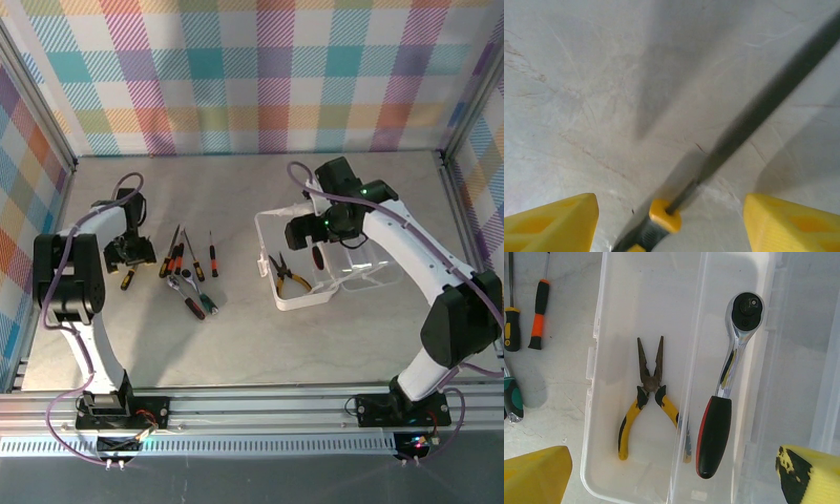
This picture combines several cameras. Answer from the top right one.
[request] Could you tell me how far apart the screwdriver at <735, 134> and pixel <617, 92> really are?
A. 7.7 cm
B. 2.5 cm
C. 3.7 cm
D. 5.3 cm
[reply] D
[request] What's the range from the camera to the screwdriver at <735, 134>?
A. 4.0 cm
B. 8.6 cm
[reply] B
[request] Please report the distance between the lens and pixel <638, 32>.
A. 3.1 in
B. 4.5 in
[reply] A
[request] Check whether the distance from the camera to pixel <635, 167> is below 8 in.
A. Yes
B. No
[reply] A
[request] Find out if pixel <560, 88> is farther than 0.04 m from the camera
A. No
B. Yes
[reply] B
